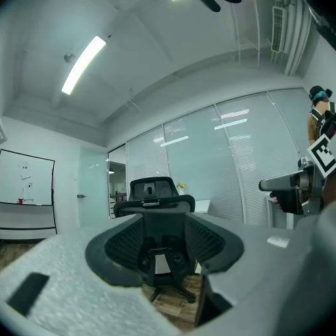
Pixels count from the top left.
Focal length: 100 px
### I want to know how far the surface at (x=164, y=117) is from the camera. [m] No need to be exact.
1.9

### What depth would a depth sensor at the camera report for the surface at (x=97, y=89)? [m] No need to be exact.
1.6

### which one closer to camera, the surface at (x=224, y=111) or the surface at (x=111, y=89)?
surface at (x=224, y=111)

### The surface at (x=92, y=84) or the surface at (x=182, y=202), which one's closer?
surface at (x=182, y=202)

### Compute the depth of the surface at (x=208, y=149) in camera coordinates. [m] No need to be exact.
1.5

